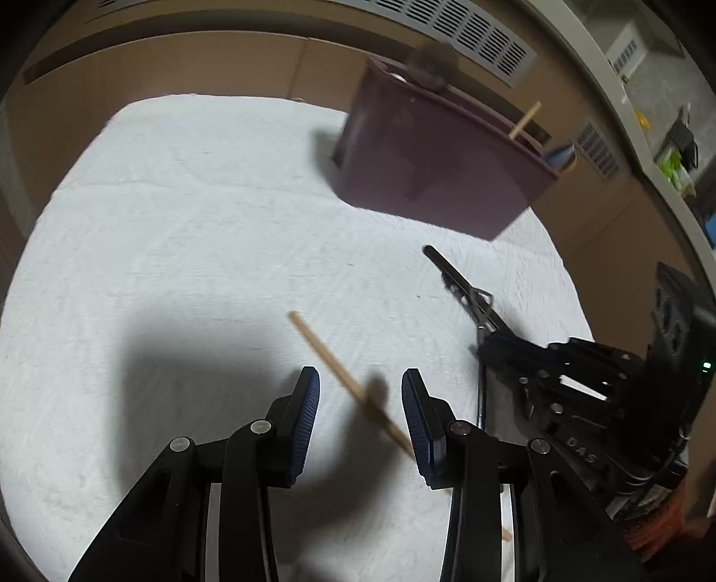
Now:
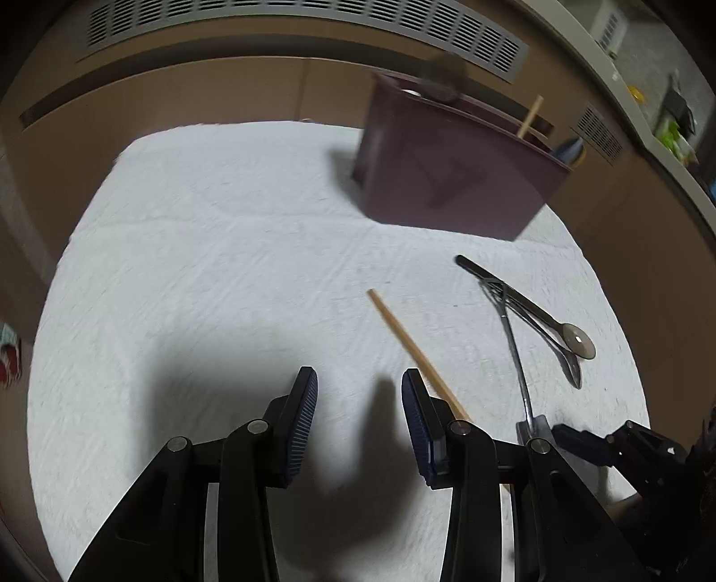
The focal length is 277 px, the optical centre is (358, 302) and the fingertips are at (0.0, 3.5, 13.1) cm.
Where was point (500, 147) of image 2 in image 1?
[488, 144]
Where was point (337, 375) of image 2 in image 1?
[285, 352]
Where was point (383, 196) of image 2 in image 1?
[359, 179]
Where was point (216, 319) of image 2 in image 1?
[173, 283]
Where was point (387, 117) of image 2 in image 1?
[371, 100]
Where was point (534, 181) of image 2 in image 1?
[520, 182]
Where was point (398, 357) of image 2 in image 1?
[350, 340]
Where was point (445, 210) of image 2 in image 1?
[422, 200]
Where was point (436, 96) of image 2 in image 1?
[422, 82]
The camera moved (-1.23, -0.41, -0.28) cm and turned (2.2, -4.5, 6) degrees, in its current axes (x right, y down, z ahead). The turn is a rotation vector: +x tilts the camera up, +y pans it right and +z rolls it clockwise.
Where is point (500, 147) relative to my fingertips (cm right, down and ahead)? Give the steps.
Same point in image 1: (488, 144)
Lens distortion: too large to triangulate
Depth by eye: about 15.3 cm
Right of the camera: about 9.9 cm
Down from the camera: about -10.9 cm
From the fingertips = (right, down, depth) - fingertips = (9.9, -10.9, 15.3) - (0.0, 3.5, 13.1) = (9.9, -14.4, 2.2) cm
Between the fingers? no
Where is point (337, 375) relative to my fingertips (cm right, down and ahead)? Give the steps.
Same point in image 1: (285, 352)
Lens distortion: too large to triangulate
Depth by eye: about 13.6 cm
Right of the camera = (x - centre x) * depth / focal length = (337 - 358) * 13.6 / 277 = -1.0 cm
Down from the camera = (y - centre y) * depth / focal length = (375 - 302) * 13.6 / 277 = 3.6 cm
From the fingertips = (right, down, depth) - fingertips = (-1.0, 3.6, 13.6) - (0.0, 3.5, 13.1) = (-1.0, 0.1, 0.5) cm
Between the fingers? yes
